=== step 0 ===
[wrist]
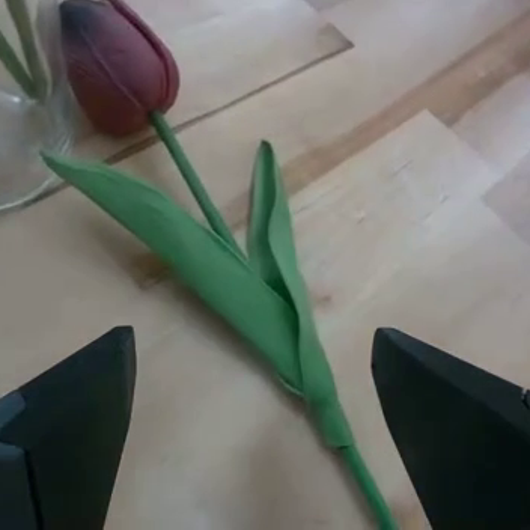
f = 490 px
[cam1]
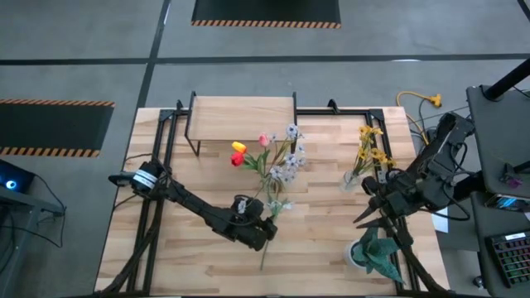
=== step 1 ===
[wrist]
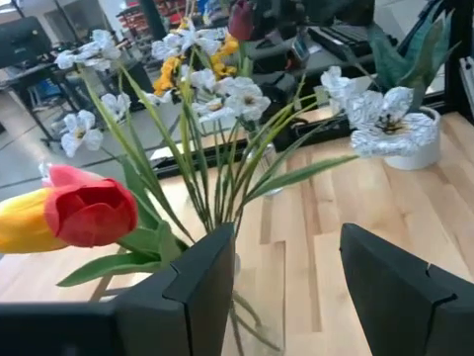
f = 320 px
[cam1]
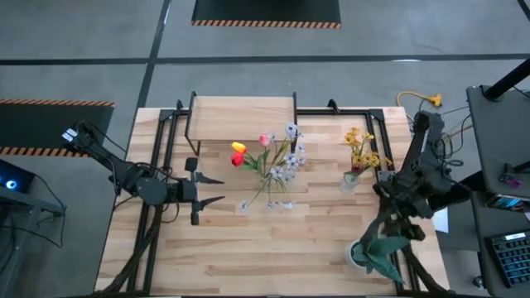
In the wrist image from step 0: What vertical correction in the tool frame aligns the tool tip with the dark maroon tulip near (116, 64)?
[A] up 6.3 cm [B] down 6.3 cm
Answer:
[A] up 6.3 cm
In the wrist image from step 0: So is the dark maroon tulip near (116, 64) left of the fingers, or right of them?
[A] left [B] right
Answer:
[A] left
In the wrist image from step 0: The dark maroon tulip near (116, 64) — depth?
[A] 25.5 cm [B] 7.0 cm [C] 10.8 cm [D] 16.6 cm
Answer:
[D] 16.6 cm
